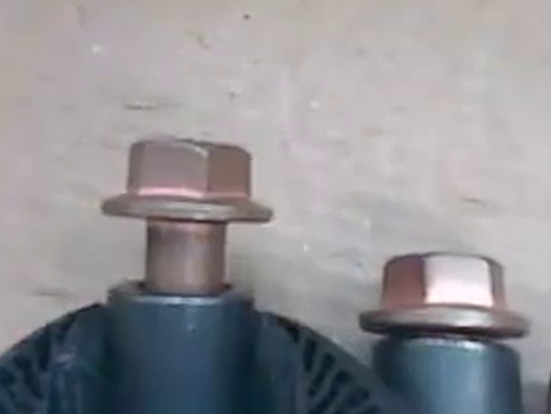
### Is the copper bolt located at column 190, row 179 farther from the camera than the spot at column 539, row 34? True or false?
false

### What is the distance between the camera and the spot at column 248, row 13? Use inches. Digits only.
6.8

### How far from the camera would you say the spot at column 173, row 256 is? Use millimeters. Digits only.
115

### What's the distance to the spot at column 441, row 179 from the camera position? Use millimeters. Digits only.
160

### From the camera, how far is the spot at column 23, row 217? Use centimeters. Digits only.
17.4

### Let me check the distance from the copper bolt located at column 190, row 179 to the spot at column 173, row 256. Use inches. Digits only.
0.4

